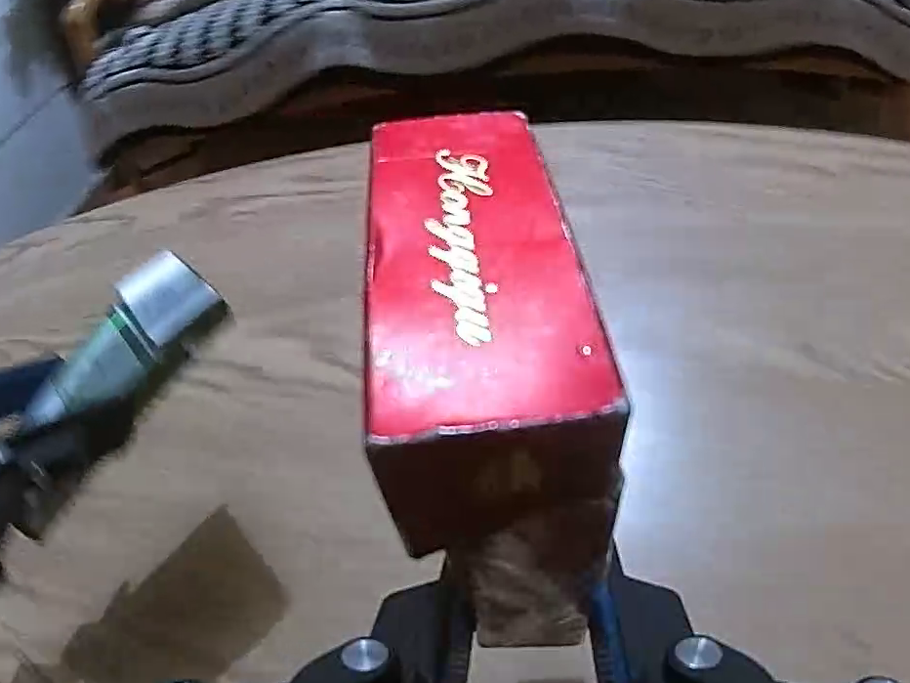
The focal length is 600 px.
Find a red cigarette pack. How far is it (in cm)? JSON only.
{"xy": [498, 411], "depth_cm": 5.3}
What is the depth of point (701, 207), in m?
0.31
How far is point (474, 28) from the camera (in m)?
0.79
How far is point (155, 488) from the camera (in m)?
0.23
